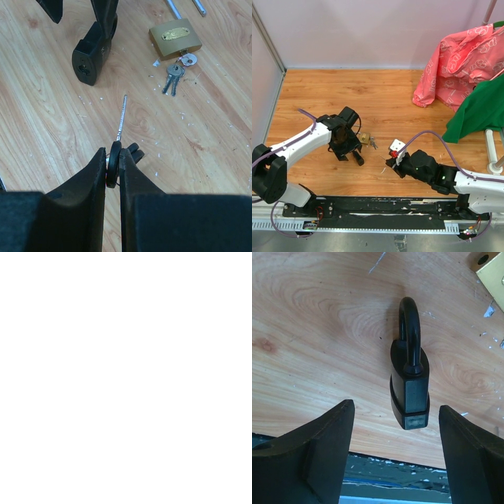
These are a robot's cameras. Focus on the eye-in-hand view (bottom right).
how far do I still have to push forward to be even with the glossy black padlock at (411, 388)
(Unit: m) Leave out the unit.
0.009
